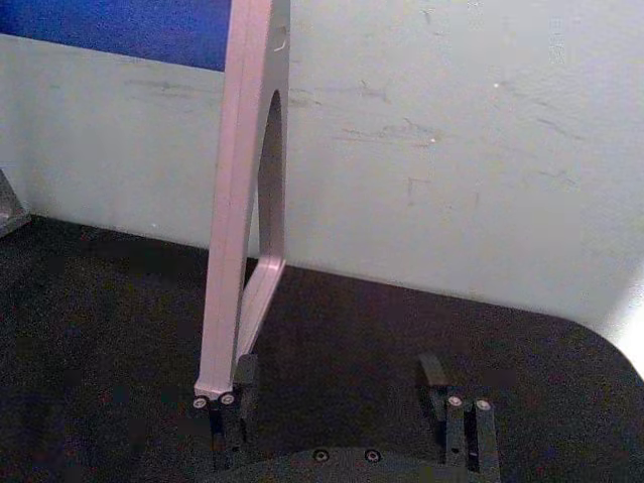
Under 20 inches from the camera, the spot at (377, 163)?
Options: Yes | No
Yes
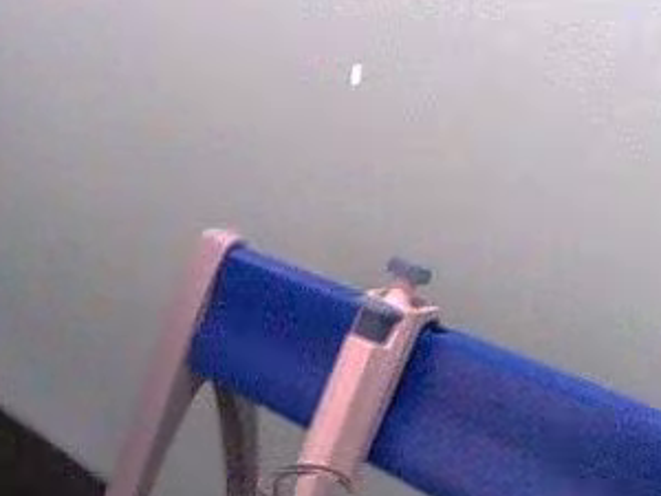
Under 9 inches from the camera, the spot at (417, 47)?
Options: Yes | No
No
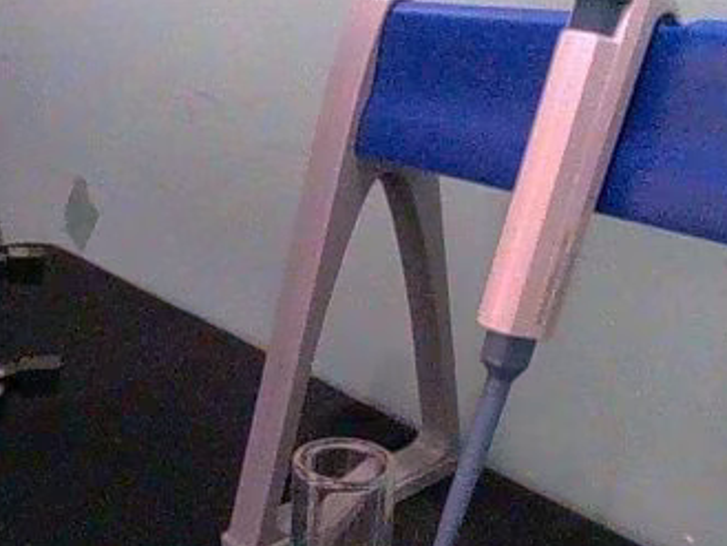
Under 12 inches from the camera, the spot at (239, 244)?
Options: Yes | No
No
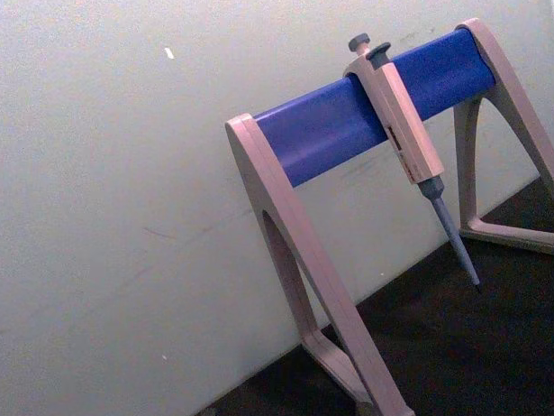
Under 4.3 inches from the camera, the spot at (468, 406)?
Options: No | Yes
No
